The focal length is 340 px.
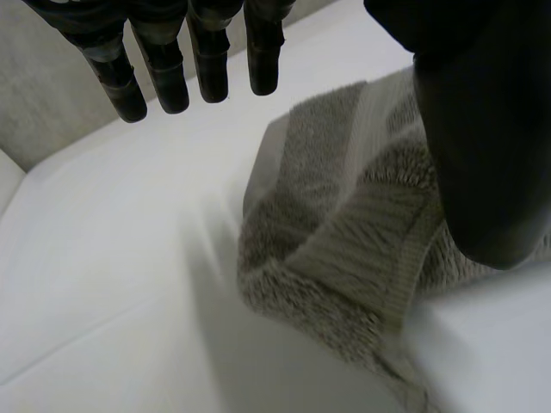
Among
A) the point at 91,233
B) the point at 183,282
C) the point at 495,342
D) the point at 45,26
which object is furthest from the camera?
the point at 45,26

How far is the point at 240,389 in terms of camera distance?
0.163 meters

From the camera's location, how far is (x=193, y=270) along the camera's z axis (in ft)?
0.781

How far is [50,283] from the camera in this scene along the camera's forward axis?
30.2 cm

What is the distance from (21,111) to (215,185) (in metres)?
0.521

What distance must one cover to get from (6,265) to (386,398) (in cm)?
41.5

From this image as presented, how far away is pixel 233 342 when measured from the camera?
7.21 inches

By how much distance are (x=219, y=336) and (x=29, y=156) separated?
2.149 feet

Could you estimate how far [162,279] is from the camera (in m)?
0.244

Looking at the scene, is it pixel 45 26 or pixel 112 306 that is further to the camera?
pixel 45 26

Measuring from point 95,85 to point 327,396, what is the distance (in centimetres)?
67.6

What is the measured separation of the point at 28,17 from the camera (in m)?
0.546

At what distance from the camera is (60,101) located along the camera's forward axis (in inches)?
24.33

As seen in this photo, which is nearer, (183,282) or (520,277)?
(520,277)

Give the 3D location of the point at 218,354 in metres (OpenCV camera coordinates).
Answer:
(-0.031, 0.078, 0.181)

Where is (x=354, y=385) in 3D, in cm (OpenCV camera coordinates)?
(3.4, 7.7, 14.6)

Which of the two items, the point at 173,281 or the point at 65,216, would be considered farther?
the point at 65,216

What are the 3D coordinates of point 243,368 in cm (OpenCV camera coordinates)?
(-1.7, 8.1, 17.0)

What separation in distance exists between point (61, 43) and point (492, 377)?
2.385 feet

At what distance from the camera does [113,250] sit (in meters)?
0.300

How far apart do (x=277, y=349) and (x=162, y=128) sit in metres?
0.421

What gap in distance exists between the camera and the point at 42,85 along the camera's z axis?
0.596 m

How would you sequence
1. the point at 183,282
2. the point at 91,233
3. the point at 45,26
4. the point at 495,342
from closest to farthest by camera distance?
the point at 495,342 < the point at 183,282 < the point at 91,233 < the point at 45,26
